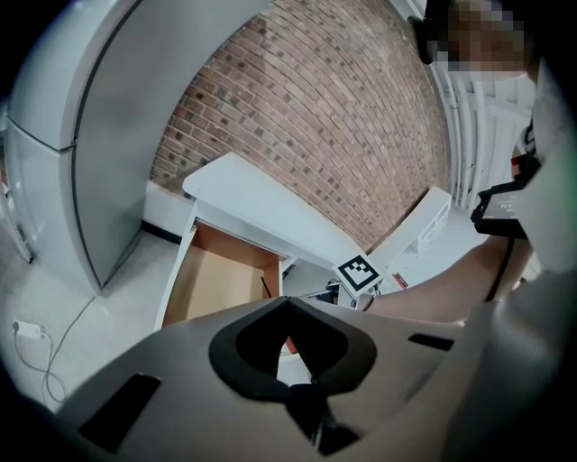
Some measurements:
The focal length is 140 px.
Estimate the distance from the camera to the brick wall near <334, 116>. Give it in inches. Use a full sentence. From the lens, the brick wall near <334, 116> is about 25.8 inches away.
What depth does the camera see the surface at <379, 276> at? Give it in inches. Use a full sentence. The surface at <379, 276> lies at roughly 7.5 inches from the camera.
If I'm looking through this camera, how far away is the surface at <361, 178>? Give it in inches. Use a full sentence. From the lens, the surface at <361, 178> is about 37.8 inches away.
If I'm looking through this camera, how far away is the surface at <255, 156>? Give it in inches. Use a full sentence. Relative to the camera, the surface at <255, 156> sits at a depth of 28.1 inches.
